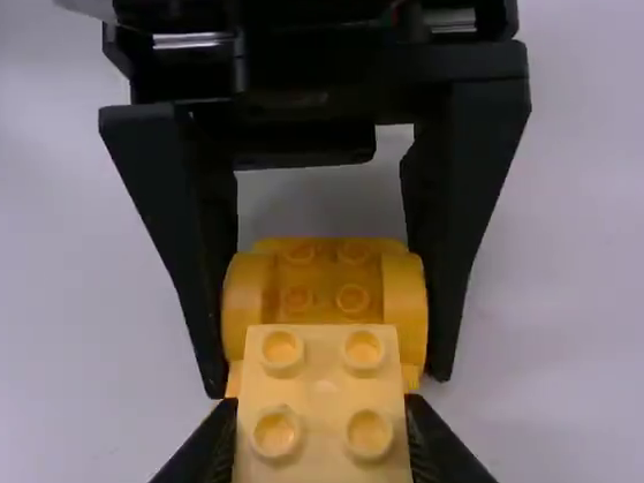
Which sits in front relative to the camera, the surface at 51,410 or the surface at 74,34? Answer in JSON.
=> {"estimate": "surface at 51,410"}
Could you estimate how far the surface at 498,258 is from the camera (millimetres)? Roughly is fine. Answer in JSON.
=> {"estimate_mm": 162}
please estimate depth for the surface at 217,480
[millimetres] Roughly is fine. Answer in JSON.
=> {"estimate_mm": 69}
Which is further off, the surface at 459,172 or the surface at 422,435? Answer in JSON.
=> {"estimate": "surface at 459,172"}
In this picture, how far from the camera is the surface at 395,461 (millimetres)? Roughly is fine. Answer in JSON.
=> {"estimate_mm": 80}
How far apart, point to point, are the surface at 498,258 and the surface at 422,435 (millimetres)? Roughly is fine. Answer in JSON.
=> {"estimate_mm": 104}
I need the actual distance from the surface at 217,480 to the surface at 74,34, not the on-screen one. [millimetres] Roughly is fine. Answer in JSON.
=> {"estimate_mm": 303}
